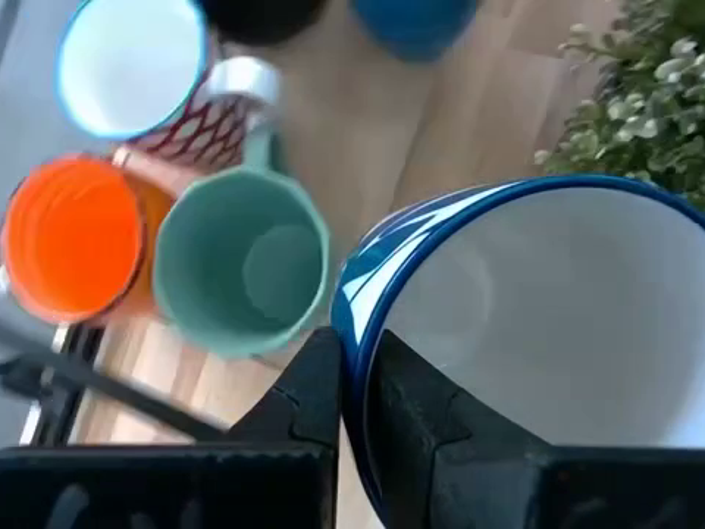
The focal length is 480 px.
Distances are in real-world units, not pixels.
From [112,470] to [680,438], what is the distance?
123 millimetres

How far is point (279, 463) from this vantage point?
34 millimetres

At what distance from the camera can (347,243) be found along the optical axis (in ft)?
1.019

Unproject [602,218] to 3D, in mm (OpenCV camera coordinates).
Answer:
(56, -10, 111)

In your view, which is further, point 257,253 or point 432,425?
point 257,253

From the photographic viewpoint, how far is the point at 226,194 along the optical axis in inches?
9.29

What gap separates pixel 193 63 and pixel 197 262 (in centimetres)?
9.9

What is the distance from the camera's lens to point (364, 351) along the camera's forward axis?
0.087 meters

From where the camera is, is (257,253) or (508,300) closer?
(508,300)

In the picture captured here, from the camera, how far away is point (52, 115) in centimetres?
139.2

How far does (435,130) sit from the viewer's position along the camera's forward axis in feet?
1.157

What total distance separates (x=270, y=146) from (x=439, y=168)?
0.488 ft

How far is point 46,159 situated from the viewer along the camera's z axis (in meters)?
1.381

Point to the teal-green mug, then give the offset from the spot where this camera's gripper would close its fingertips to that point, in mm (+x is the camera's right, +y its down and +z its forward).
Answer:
(241, 265), offset (-73, -20, 191)

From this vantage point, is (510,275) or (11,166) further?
(11,166)

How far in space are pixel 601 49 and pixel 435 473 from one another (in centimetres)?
19.4

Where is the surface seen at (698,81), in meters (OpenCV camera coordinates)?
(0.107, -0.057, 0.156)

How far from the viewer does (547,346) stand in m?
0.134
